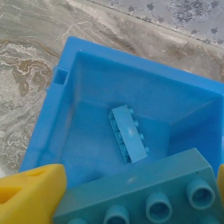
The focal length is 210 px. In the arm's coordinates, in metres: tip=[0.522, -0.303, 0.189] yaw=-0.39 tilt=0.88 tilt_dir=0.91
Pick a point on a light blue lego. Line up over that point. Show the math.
Light blue lego: at (135, 188)
Spot straight below the gripper: (141, 176)
Error right in the picture ≈ -0.008 m
Error up in the picture ≈ -0.005 m
Picture right, in the arm's axes = (cos(yaw), sin(yaw)) = (cos(-0.39), sin(-0.39)) = (0.925, -0.380)
Picture up, in the arm's axes = (-sin(yaw), cos(yaw)) = (0.380, 0.925)
Move = error right × picture right + error up × picture up = -0.008 × (0.925, -0.380) + (-0.005) × (0.380, 0.925) = (-0.009, -0.002) m
New position = tip + move = (0.522, -0.303) + (-0.009, -0.002) = (0.513, -0.305) m
Distance to move = √((-0.009)² + (-0.002)²) = 0.009 m
Already lined up (within 0.02 m)? 0.009 < 0.02, so yes
